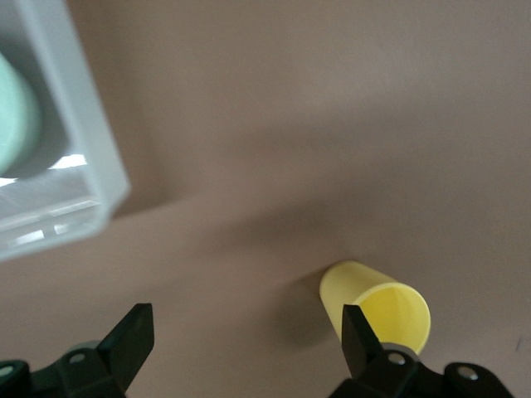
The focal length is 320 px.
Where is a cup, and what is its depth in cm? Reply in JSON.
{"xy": [373, 303], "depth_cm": 31.1}
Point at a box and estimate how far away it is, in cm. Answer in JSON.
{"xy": [82, 142], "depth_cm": 19.3}
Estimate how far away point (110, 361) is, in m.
0.113
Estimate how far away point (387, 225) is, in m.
0.328
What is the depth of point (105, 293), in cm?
28.9
